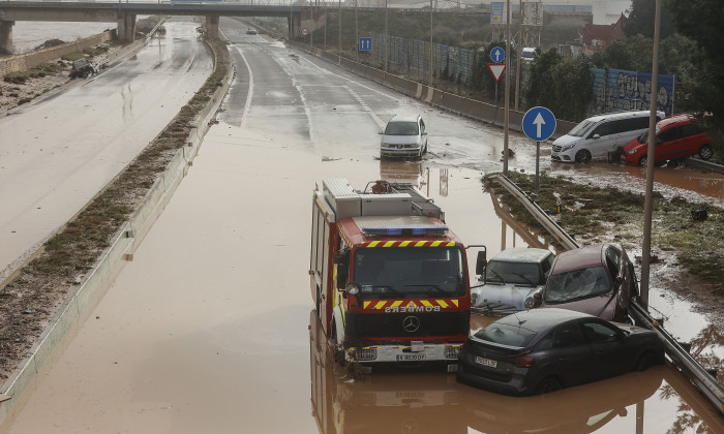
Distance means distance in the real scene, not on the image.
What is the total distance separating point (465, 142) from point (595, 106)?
8290 millimetres

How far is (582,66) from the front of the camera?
48.8m

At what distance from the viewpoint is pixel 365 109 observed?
56375mm

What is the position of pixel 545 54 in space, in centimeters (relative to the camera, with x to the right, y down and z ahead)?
(1002, -889, 5266)

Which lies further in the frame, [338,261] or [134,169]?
[134,169]

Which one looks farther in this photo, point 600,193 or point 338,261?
point 600,193

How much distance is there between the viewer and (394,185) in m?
18.6

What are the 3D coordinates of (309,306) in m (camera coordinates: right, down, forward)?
(-1.05, 1.79, 19.31)

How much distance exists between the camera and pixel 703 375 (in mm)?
13945

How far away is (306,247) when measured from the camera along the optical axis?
24141 mm

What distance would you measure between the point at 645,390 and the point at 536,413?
6.94 ft

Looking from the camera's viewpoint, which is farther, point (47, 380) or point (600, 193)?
point (600, 193)

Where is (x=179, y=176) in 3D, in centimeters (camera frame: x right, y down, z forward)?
(-661, -148, 3494)

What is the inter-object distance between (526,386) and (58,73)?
71.0m

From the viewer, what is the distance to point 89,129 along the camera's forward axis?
48312 mm

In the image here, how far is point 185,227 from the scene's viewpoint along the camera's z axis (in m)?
26.6

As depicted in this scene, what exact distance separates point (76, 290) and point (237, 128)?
94.7ft

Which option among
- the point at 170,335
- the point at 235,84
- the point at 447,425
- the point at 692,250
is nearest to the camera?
the point at 447,425

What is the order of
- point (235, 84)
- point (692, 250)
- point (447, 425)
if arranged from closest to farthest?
point (447, 425), point (692, 250), point (235, 84)

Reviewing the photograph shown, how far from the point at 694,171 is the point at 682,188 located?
12.6 feet

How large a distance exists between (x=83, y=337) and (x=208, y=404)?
177 inches

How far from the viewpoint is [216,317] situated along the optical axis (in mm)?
18531

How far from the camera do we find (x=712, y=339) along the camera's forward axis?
55.5 ft
